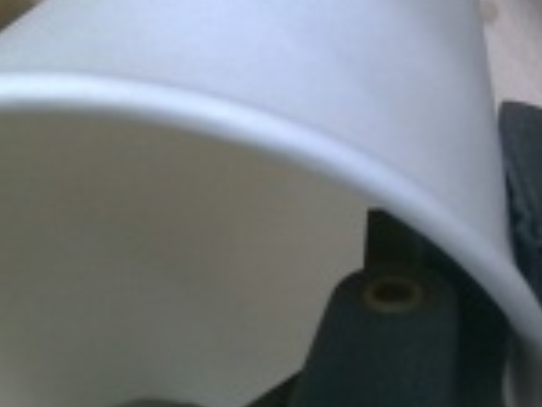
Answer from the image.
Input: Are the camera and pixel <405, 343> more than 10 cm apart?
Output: No.
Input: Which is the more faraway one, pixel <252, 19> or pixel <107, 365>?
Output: Between pixel <252, 19> and pixel <107, 365>, the more distant from the lens is pixel <107, 365>.
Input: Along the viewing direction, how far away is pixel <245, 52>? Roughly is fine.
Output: By my estimate, pixel <245, 52> is 6 cm from the camera.
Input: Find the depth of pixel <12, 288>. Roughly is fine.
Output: The distance from the camera to pixel <12, 288> is 10 cm.
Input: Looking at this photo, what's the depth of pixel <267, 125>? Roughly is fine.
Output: The depth of pixel <267, 125> is 6 cm.
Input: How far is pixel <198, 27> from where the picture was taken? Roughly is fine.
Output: Pixel <198, 27> has a depth from the camera of 6 cm.
